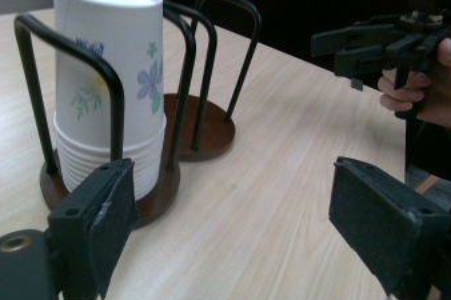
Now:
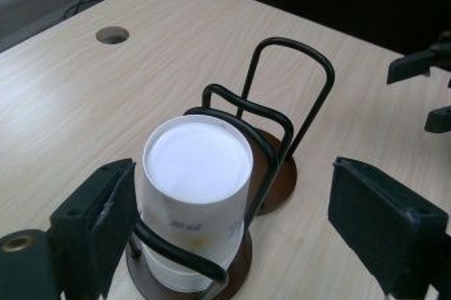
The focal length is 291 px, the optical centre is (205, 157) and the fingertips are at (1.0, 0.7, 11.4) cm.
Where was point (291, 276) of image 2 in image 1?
[219, 212]
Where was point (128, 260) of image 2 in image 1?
[42, 177]
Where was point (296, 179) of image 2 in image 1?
[234, 139]
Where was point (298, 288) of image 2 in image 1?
[225, 223]
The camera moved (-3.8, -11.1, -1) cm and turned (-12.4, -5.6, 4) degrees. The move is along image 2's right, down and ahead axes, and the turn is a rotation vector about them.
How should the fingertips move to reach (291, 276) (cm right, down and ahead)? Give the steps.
Match in image 1: (219, 212)
Lens distortion: small
With the camera's turn undone = (219, 212) rotated by (12.4, 5.6, -4) degrees = (249, 147)
Shift in y = 147 - 276 = -129 px
Pixels from centre = 147 - 157 = -10 px
Depth = (focal length * move down - pixels from centre * move ahead) / shift = (291 * (-11.1) - (-10) * (-1)) / (-129) = (-3230.1 - 10) / (-129) = -3240.1 / (-129) = 25.1 cm
Right of the camera: about 7.5 cm
Down from the camera: about 10.4 cm
Offset = (right, down, depth) - fingertips = (7.5, 10.4, 25.1) - (1.0, 0.7, 11.4) = (6.5, 9.7, 13.7) cm
Would closing now pinch that exact spot? no
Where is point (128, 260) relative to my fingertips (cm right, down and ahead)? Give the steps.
Match in image 1: (42, 177)
Lens distortion: small
With the camera's turn undone = (42, 177) rotated by (12.4, 5.6, -4) degrees = (76, 124)
Shift in y = 124 - 260 = -136 px
Pixels from centre = 124 - 157 = -33 px
Depth = (focal length * move down - pixels from centre * move ahead) / shift = (291 * (-11.1) - (-33) * (-1)) / (-136) = (-3230.1 - 33) / (-136) = -3263.1 / (-136) = 24.0 cm
Right of the camera = (x - centre x) * depth / focal length = (128 - 205) * 24.0 / 291 = -6.4 cm
Down from the camera = (y - centre y) * depth / focal length = (260 - 157) * 24.0 / 291 = 8.5 cm
Offset = (right, down, depth) - fingertips = (-6.4, 8.5, 24.0) - (1.0, 0.7, 11.4) = (-7.4, 7.8, 12.6) cm
Would closing now pinch that exact spot? no
